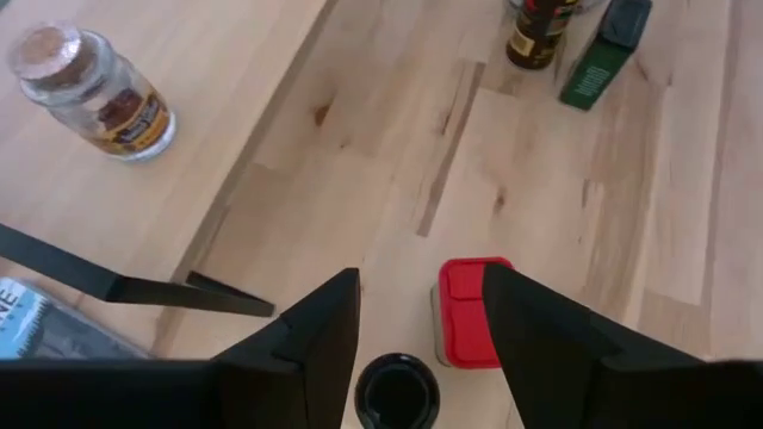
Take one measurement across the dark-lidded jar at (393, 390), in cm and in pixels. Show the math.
Real size ≈ 4.2 cm
Opposite edges: (355, 390), (438, 390)
Size in the image = 438 − 355 = 83 px
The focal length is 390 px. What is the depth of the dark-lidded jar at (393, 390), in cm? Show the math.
Distance = focal length × real size ÷ size in the image = 390 × 4.2 ÷ 83 = 19.7 cm
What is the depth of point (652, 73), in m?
0.380
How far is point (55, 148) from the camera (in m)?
0.203
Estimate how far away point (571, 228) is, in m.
0.330
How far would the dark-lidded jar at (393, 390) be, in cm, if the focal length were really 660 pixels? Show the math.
Distance = focal length × real size ÷ size in the image = 660 × 4.2 ÷ 83 = 33.4 cm
